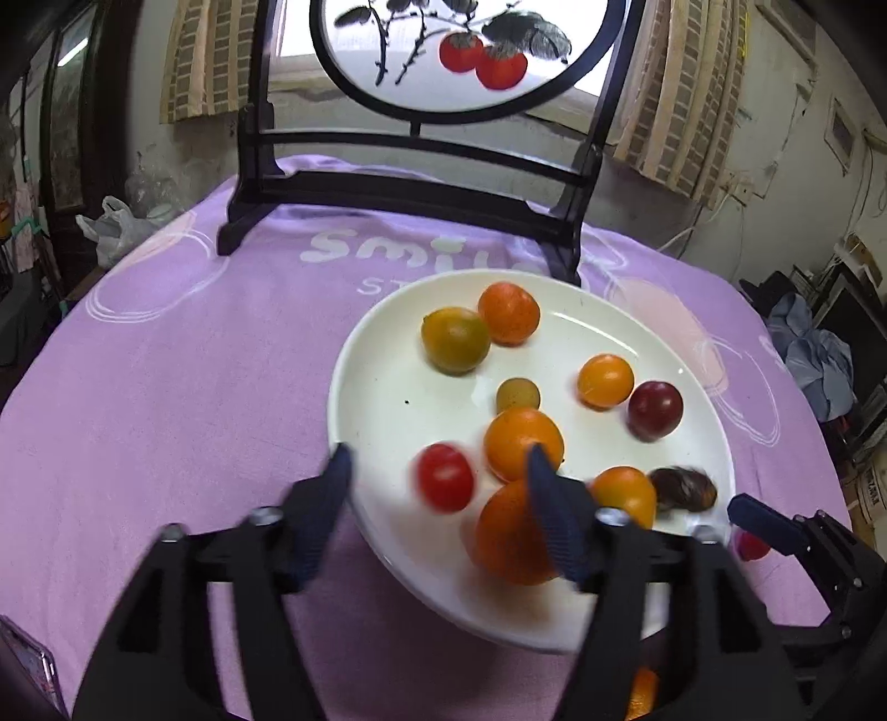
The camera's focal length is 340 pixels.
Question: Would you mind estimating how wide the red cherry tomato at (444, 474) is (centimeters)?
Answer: Roughly 2.4 cm

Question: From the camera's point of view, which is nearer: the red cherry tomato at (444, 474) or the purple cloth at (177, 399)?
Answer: The red cherry tomato

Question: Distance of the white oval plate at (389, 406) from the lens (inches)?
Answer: Roughly 7.2 in

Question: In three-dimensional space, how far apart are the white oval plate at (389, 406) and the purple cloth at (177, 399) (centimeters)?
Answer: Roughly 13.2 cm

